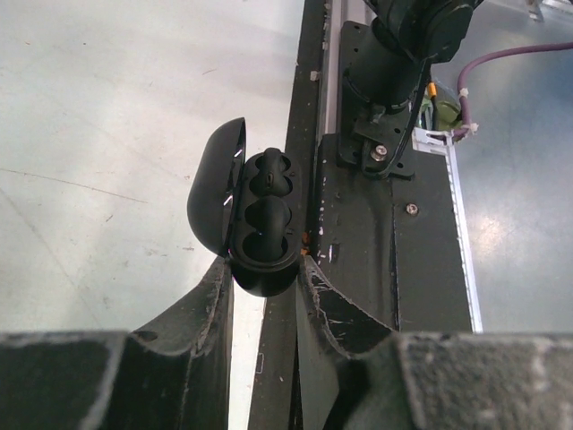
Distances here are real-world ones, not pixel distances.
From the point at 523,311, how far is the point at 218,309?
295mm

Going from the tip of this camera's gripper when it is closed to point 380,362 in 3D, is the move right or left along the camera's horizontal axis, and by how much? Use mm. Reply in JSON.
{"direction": "right", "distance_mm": 17}

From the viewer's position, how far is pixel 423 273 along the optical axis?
0.294m

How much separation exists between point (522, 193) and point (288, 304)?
25.6 centimetres

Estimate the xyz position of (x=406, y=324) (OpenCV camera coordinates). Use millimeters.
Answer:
(84, 76, 270)

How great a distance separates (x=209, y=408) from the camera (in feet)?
0.238

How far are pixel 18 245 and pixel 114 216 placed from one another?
0.059 meters

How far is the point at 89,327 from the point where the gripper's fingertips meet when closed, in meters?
0.142

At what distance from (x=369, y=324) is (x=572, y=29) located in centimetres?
69.1

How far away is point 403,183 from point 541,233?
13.6 centimetres

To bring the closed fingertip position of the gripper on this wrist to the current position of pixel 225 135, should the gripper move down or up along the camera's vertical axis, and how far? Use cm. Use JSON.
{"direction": "up", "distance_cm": 4.7}

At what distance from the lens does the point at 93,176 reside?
271mm

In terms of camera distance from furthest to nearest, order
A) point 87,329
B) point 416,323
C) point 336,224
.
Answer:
point 336,224 → point 416,323 → point 87,329

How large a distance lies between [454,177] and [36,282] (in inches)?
13.29

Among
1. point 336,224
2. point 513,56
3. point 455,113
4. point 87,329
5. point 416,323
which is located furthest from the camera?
point 513,56

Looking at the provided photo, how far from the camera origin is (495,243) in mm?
329

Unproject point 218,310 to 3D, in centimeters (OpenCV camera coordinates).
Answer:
(-1.6, 2.3, 9.1)

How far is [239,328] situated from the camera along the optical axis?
0.246m

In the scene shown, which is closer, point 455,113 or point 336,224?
point 336,224

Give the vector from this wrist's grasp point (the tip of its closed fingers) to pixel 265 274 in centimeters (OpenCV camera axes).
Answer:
(0.0, 0.1, -2.8)

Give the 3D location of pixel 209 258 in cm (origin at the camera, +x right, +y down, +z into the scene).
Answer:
(-5.4, 3.0, 26.4)

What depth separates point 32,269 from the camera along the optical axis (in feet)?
0.757

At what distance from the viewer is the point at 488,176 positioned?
367 mm

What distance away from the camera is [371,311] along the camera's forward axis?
27.1cm

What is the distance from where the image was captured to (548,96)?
0.461m

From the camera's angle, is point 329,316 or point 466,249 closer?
point 329,316

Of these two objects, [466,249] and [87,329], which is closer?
[87,329]
